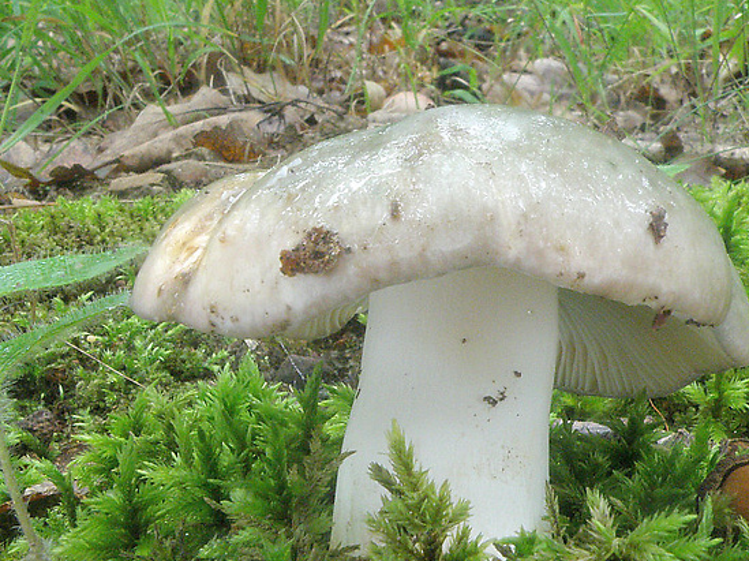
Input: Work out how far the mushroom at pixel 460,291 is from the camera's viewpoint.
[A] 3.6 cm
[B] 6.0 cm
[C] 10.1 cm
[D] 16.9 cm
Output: D
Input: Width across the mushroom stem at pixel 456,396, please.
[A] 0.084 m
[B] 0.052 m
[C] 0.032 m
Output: C
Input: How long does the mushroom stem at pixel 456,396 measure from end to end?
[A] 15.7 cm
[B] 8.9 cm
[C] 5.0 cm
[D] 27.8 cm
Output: C
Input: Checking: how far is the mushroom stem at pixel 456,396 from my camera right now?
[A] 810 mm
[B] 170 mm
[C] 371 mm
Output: B
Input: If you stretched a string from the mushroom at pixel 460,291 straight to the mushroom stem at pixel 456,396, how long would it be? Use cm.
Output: 1.7 cm
